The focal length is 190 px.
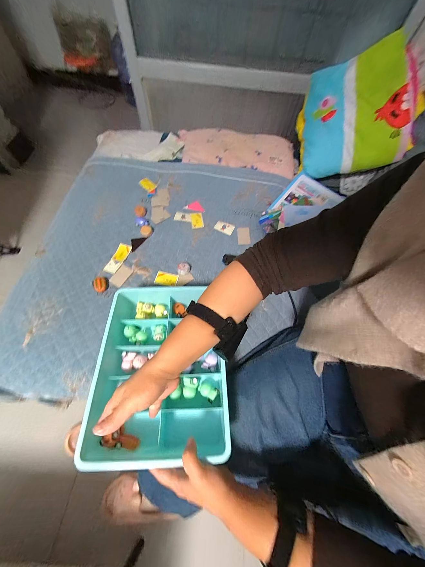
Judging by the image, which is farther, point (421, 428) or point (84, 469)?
point (84, 469)

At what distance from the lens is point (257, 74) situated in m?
0.76

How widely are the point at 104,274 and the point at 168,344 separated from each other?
371 mm

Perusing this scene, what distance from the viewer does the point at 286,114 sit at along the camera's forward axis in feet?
3.37

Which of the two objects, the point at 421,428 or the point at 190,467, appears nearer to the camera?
the point at 421,428

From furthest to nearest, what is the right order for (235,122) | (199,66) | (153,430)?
1. (235,122)
2. (199,66)
3. (153,430)

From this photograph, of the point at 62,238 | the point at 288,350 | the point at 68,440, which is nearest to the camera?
the point at 288,350

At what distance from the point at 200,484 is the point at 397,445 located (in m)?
0.24

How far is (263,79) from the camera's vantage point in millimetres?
796

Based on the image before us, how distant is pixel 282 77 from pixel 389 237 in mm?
1026

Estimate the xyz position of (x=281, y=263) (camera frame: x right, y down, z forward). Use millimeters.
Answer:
(99, -27, 280)

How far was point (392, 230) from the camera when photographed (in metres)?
0.18

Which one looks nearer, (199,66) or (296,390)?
(296,390)

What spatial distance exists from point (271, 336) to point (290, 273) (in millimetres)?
279

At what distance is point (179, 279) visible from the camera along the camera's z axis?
52.7 centimetres

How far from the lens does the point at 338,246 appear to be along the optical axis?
0.25 m

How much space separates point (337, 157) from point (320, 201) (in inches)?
5.94

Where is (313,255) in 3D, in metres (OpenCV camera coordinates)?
(0.135, -0.037, 0.263)

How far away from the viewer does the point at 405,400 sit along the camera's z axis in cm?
18.6

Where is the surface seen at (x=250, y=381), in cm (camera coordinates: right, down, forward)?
(7.7, 20.3, 39.5)

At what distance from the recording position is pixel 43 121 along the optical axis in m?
1.41

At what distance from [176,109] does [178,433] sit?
51.67 inches

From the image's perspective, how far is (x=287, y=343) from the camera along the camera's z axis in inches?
17.16
